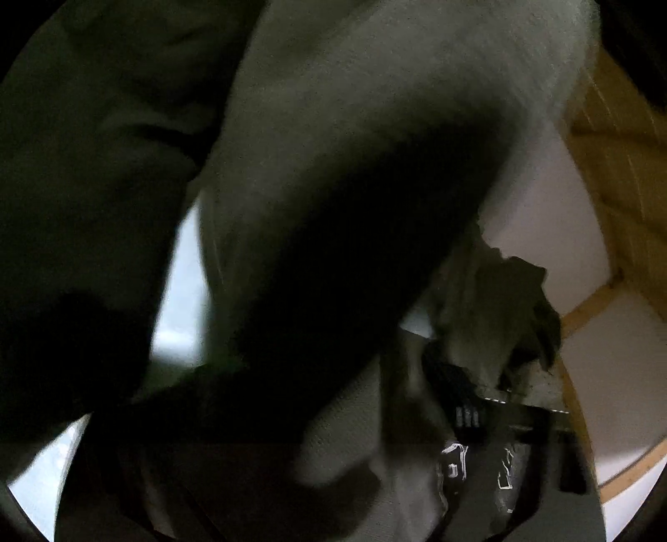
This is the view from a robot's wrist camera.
How far is the point at (547, 231) from me, looking through this camera? Answer in a sentence.
The camera is 938 mm from the point at (547, 231).
Estimate the distance between the camera and the point at (525, 239). Tell me briefly.
1013 mm, roughly.
Camera-to-point at (510, 249) range? Tell me briefly.
Depth: 1075 mm.
Estimate depth: the point at (505, 210). Answer in a sentence.
I'd estimate 998 mm.
